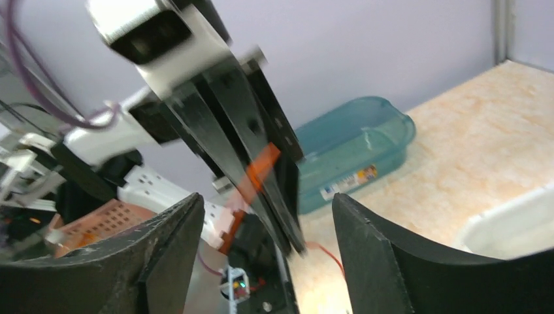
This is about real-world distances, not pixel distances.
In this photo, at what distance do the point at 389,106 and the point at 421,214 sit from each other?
0.891 ft

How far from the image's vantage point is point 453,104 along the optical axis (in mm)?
694

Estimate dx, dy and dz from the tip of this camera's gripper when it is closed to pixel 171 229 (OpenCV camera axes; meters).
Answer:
(-0.034, 0.005, -0.048)

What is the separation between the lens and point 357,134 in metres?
0.771

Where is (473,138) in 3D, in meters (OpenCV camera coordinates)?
(0.417, -0.044, 0.594)

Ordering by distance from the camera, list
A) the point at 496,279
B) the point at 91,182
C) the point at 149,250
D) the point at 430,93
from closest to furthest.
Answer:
the point at 496,279 → the point at 149,250 → the point at 91,182 → the point at 430,93

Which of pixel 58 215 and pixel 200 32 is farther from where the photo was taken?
pixel 58 215

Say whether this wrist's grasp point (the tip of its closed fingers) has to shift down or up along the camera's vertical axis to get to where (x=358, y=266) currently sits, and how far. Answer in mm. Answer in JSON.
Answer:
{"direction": "down", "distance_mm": 20}

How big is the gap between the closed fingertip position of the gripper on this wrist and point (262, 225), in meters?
0.410

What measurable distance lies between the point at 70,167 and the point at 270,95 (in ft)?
1.243

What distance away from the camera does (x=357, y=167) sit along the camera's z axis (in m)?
0.576

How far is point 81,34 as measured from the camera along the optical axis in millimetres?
578

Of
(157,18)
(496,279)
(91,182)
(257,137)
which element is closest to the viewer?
(496,279)

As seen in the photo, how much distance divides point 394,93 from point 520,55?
315mm

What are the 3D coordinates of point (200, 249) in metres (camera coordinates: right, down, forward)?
(-0.197, 0.231, 0.720)

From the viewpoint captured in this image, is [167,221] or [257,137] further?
[257,137]

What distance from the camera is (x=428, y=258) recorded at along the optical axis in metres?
0.063

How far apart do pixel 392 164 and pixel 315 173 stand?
20.3cm

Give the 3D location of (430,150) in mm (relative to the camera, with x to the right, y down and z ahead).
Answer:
(340, -20, 623)

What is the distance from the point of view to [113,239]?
8.5 centimetres

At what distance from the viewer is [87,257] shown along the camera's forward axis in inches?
2.63

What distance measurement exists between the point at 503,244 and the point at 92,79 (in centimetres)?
84.4

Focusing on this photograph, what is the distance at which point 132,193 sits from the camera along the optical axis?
0.459 m

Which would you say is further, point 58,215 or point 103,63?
point 58,215

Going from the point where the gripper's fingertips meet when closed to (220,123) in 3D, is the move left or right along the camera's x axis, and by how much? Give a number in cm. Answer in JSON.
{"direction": "left", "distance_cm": 3.2}

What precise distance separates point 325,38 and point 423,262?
68.5 centimetres

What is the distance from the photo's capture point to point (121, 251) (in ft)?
0.238
